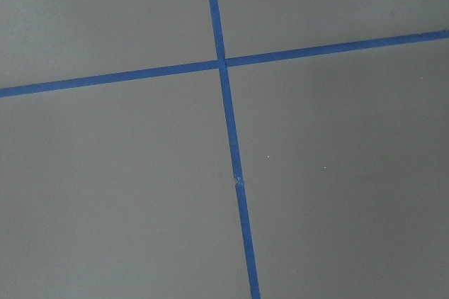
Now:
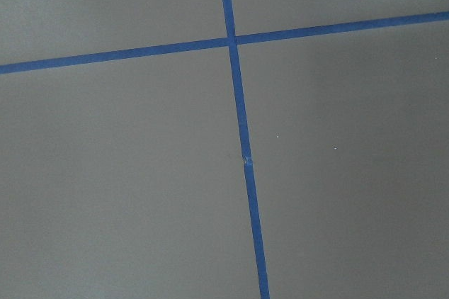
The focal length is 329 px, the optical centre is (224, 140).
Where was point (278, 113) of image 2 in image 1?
[268, 133]
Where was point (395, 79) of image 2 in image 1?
[382, 98]
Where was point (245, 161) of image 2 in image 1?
[236, 181]
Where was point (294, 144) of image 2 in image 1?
[284, 163]
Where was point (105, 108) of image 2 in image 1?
[97, 130]
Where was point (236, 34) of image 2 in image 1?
[226, 56]
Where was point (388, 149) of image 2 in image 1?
[376, 168]
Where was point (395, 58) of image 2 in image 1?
[382, 78]
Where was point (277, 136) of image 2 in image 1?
[268, 156]
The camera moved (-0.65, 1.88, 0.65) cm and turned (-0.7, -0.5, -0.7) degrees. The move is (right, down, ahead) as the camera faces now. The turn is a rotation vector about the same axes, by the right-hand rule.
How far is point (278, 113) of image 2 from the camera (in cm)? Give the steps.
Match in image 1: (268, 133)
Lens distortion: small
With the camera's turn undone = (268, 133) rotated by (0.7, 0.5, 0.7) degrees = (271, 130)
Disparity in y = 130 - 113 = 17 px
Pixels from centre = 130 - 140 = -10 px
Depth = (focal length * move down - pixels from centre * move ahead) / disparity = (329 * 1.88 - (-10) * 0.65) / 17 = (618.52 - (-6.5)) / 17 = 625.02 / 17 = 36.8 cm
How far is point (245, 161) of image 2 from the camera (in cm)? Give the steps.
Match in image 1: (236, 181)
Lens distortion: small
With the camera's turn undone = (236, 181) rotated by (0.7, 0.5, 0.7) degrees = (238, 177)
Disparity in y = 177 - 161 = 16 px
Pixels from centre = 177 - 140 = 37 px
Depth = (focal length * move down - pixels from centre * move ahead) / disparity = (329 * 1.88 - 37 * 0.65) / 16 = (618.52 - 24.05) / 16 = 594.47 / 16 = 37.2 cm
